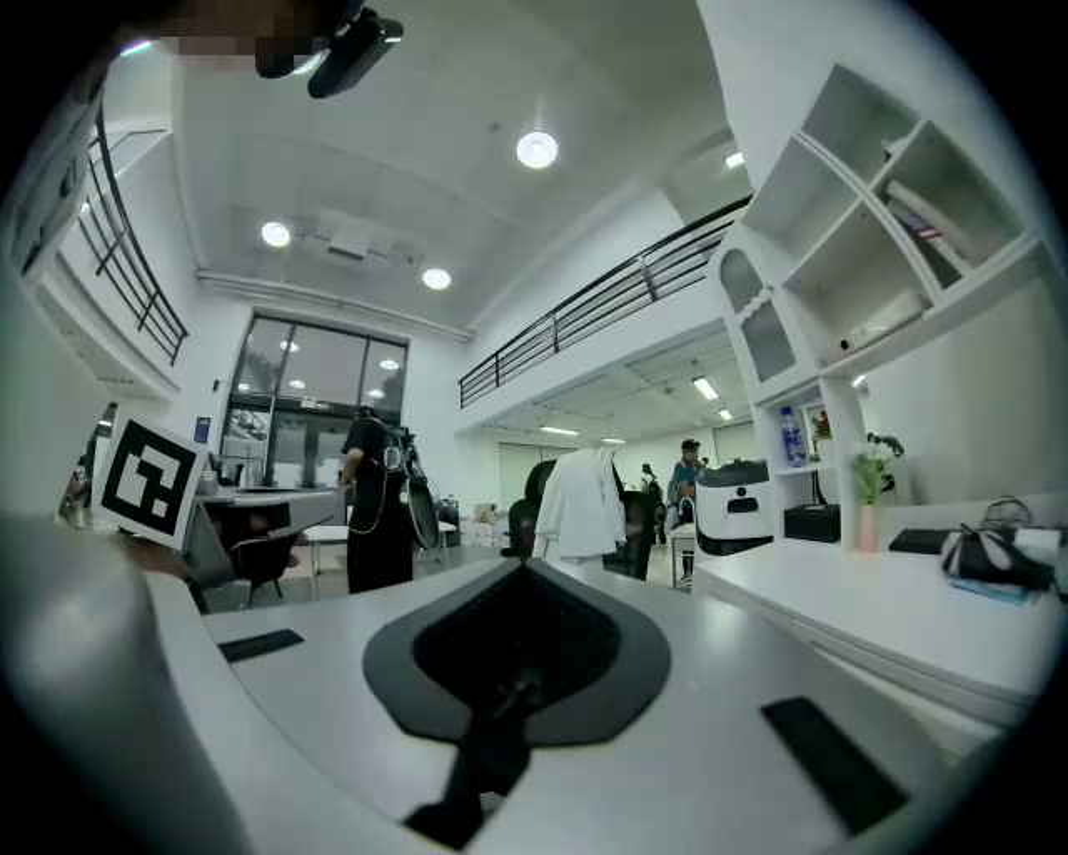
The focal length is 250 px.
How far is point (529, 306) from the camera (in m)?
4.137
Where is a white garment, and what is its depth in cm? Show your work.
Position in the image: (584, 503)
Opposite edges: (541, 505), (621, 505)
Size in pixels = 621 - 541 = 80 px
Physical size ≈ 25.6 cm
Depth = focal length · physical size / size in pixels = 250 · 25.6 / 80 = 80.0 cm
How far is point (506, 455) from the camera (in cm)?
561.3
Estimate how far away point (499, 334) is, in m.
4.651
